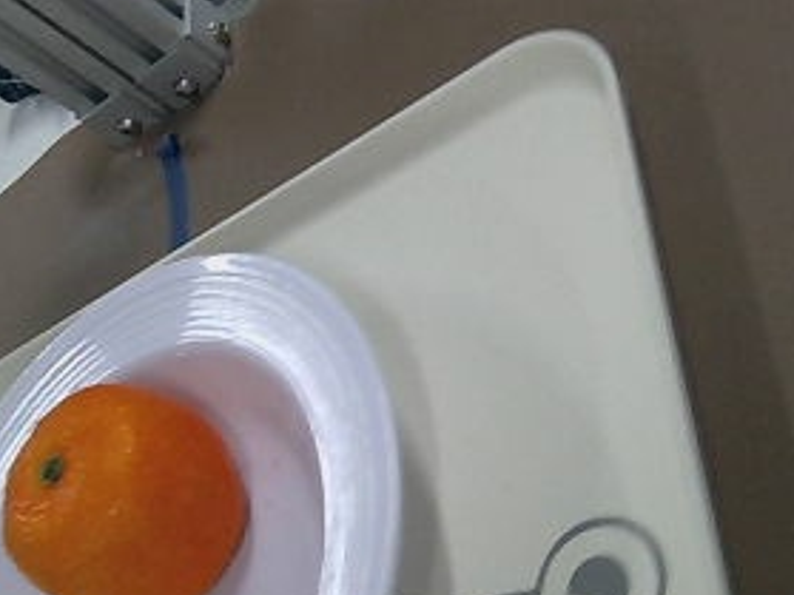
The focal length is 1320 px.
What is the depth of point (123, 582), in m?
0.387
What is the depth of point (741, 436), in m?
0.314
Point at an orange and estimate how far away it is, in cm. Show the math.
Position in the image: (126, 505)
Edge pixels: (21, 451), (232, 557)
Span in the image = sqrt((232 - 21)^2 + (557 - 451)^2) = 236 px
Actual span ≈ 7.2 cm
Depth = focal length * actual span / span in the image = 1320 * 7.2 / 236 = 40.3 cm
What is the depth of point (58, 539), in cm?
38.2
